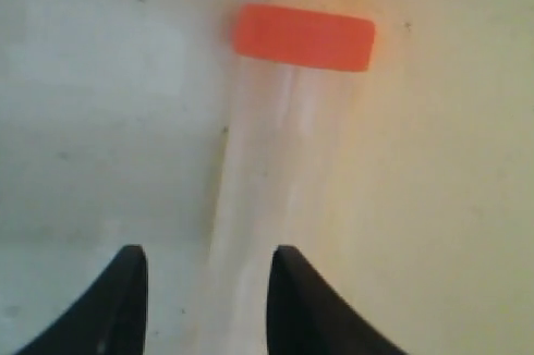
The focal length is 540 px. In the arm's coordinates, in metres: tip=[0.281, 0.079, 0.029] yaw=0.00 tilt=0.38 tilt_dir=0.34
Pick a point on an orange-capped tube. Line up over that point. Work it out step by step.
Orange-capped tube: at (250, 178)
Spot straight below the gripper: (170, 232)
Gap right in the picture ≈ 0.023 m
Gap up in the picture ≈ 0.014 m
Picture right, in the arm's axes = (cos(yaw), sin(yaw)) = (cos(0.00), sin(0.00)) = (1.000, 0.000)
Picture up, in the arm's axes = (-sin(yaw), cos(yaw)) = (0.000, 1.000)
Move = gap right * picture right + gap up * picture up = 0.023 * (1.000, 0.000) + 0.014 * (0.000, 1.000) = (0.023, 0.014) m
Target = tip + move = (0.281, 0.079) + (0.023, 0.014) = (0.304, 0.093) m
Distance to move = sqrt(0.023^2 + 0.014^2) = 0.027 m
Already lined up (within 0.02 m)? 0.027 >= 0.02, so no
